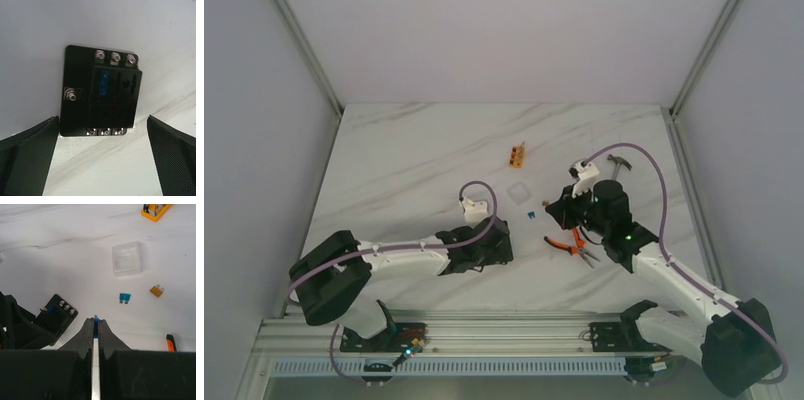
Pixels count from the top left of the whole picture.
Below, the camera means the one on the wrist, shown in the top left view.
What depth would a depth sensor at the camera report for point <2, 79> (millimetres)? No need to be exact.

133 mm.

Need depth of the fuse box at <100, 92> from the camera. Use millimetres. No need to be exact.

137 mm.

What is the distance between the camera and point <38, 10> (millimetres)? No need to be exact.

127 mm.

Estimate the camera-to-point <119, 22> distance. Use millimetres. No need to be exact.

145 mm.

